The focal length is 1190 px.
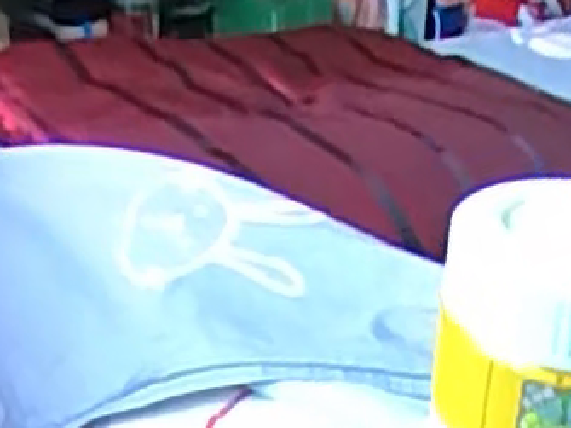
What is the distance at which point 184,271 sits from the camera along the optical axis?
69.4cm

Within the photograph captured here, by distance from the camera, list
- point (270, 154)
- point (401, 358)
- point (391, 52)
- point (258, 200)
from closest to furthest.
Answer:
point (401, 358), point (258, 200), point (270, 154), point (391, 52)

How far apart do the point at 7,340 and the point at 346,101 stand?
0.995ft

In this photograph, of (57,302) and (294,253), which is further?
(57,302)

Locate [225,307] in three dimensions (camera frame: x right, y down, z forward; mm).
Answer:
(-34, 53, 674)

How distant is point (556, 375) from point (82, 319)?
0.52 metres

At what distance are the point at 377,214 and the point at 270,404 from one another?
245 millimetres

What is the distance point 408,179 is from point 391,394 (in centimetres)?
26.1

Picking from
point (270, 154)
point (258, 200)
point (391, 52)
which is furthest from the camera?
point (391, 52)

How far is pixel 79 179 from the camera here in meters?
0.77

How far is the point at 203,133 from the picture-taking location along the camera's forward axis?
0.80 m

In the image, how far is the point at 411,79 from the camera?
912 mm

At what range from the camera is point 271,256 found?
695 mm

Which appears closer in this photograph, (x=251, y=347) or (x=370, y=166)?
(x=251, y=347)

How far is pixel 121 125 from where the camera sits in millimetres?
820

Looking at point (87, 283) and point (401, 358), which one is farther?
point (87, 283)

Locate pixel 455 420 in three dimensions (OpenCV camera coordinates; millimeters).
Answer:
(39, 48, 272)

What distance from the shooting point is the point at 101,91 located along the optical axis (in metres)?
0.87

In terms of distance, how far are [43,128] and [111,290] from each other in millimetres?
148

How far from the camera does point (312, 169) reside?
2.670 feet

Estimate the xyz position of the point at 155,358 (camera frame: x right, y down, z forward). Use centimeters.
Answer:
(-7.2, 8.1, 66.2)

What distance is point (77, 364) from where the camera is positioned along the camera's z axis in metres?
0.74

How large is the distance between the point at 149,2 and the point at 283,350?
3.980 feet
